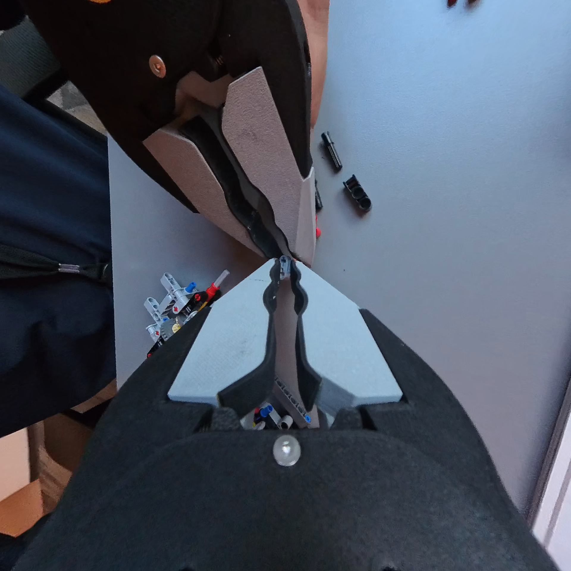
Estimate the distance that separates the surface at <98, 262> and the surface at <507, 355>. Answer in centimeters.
About 35 centimetres, straight-line.
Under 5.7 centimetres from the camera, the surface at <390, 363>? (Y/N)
N
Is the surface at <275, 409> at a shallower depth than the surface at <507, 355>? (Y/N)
N
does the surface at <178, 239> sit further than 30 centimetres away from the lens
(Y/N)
N
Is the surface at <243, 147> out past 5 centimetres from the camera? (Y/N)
Y
